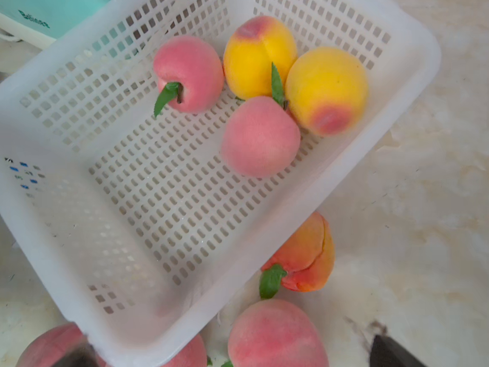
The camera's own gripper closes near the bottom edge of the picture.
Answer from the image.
Input: Between the white slotted plastic basket at (144, 231) and the large yellow peach at (260, 46), which lies closer to the gripper fingers?
Output: the white slotted plastic basket
Input: For the next grasp on the wrinkled peach at (277, 354), shift left or shift right?
Output: right
Input: Depth reading at the pink peach at (262, 136) in inches?
Output: 10.4 inches
Input: If the gripper were to line up with the pink peach at (262, 136), would it shift left or right?
Output: right
Input: On the wrist camera, does the arm need to shift up or down to be pointed dead at the pink peach at (262, 136)?
Output: up
Input: how far do the fingers have to go forward to get to the wrinkled peach at (277, 354)
Answer in inches.
Output: 2.9 inches
